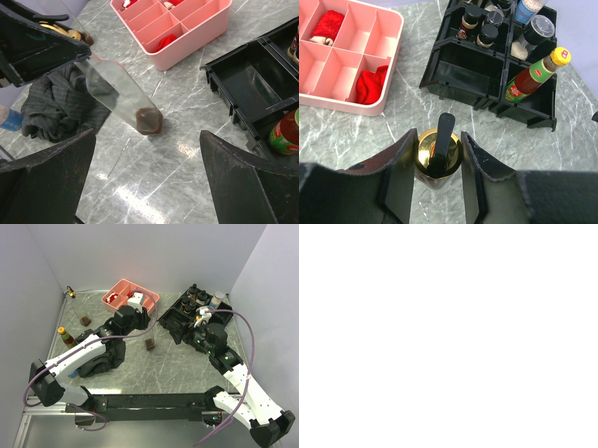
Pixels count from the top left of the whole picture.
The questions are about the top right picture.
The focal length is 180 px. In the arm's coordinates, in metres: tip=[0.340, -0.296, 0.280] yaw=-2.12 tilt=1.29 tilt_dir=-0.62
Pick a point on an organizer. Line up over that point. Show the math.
Organizer: at (458, 74)
Going straight down, the gripper lands at: (440, 134)
Offset right in the image ≈ 0.089 m
Offset up in the image ≈ 0.239 m
Image right, in the arm's axes = (cos(yaw), sin(yaw)) = (cos(-2.12), sin(-2.12)) = (-0.522, -0.853)
Image up, in the arm's axes = (-sin(yaw), cos(yaw)) = (0.853, -0.522)
Move = offset right · image right + offset up · image up = 0.089 · (-0.522, -0.853) + 0.239 · (0.853, -0.522) = (0.157, -0.201) m
Target = tip + move = (0.340, -0.296) + (0.157, -0.201) = (0.497, -0.497) m
Length of the move = √(0.157² + (-0.201)²) = 0.255 m
Lined up before moving (within 0.02 m)? 0.255 ≥ 0.02, so no
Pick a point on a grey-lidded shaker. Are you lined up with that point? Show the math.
Grey-lidded shaker: at (536, 31)
Going straight down, the gripper lands at: (440, 134)
Offset right in the image ≈ 0.230 m
Offset up in the image ≈ 0.284 m
Image right, in the arm's axes = (cos(yaw), sin(yaw)) = (cos(-2.12), sin(-2.12)) = (-0.522, -0.853)
Image up, in the arm's axes = (-sin(yaw), cos(yaw)) = (0.853, -0.522)
Move = offset right · image right + offset up · image up = 0.230 · (-0.522, -0.853) + 0.284 · (0.853, -0.522) = (0.122, -0.344) m
Target = tip + move = (0.340, -0.296) + (0.122, -0.344) = (0.462, -0.640) m
Length of the move = √(0.122² + (-0.344)²) = 0.365 m
Lined up (within 0.02 m)? 0.365 ≥ 0.02, so no
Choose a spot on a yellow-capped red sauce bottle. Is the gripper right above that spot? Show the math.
Yellow-capped red sauce bottle: at (532, 77)
Going straight down, the gripper lands at: (440, 134)
Offset right in the image ≈ 0.203 m
Offset up in the image ≈ 0.165 m
Image right, in the arm's axes = (cos(yaw), sin(yaw)) = (cos(-2.12), sin(-2.12)) = (-0.522, -0.853)
Image up, in the arm's axes = (-sin(yaw), cos(yaw)) = (0.853, -0.522)
Move = offset right · image right + offset up · image up = 0.203 · (-0.522, -0.853) + 0.165 · (0.853, -0.522) = (0.035, -0.259) m
Target = tip + move = (0.340, -0.296) + (0.035, -0.259) = (0.375, -0.555) m
Length of the move = √(0.035² + (-0.259)²) = 0.261 m
Lined up (within 0.02 m)? 0.261 ≥ 0.02, so no
